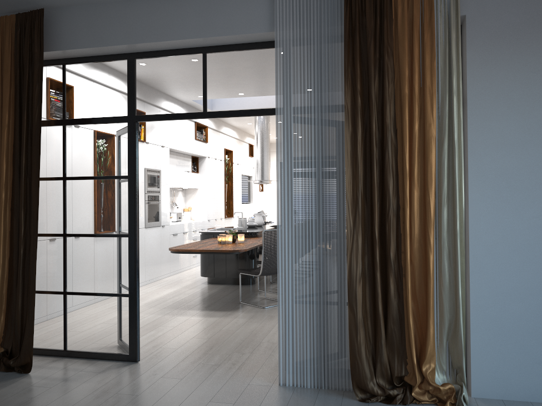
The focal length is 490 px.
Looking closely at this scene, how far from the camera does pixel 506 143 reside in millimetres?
3422

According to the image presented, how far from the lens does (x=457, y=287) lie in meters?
3.37

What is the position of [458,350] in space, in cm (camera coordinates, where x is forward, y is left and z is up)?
(337, -128, -101)

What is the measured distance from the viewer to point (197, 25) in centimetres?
393

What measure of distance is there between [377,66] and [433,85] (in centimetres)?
42

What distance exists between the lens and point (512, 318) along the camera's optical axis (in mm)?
3426

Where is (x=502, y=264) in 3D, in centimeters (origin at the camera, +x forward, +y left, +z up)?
(344, -161, -43)

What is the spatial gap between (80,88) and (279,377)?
9.93 feet

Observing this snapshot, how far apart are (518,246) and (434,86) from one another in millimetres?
1249

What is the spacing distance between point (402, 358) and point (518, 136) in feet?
5.70

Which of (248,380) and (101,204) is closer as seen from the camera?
(248,380)

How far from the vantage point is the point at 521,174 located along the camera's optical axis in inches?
134

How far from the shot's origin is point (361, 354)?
3.42 meters

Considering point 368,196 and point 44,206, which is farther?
point 44,206

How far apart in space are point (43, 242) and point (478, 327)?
3720 millimetres

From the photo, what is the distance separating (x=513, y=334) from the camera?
3425 mm

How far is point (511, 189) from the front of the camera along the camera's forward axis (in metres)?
3.42

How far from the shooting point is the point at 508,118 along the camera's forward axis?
11.2 ft

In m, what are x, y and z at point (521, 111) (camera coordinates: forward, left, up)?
(3.40, -1.73, 0.63)

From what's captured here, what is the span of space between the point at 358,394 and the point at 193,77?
111 inches

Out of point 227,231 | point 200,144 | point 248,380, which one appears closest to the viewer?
point 248,380

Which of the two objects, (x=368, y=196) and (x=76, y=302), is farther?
(x=76, y=302)

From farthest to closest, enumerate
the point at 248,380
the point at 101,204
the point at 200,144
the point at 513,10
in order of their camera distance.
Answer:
the point at 200,144 → the point at 101,204 → the point at 248,380 → the point at 513,10
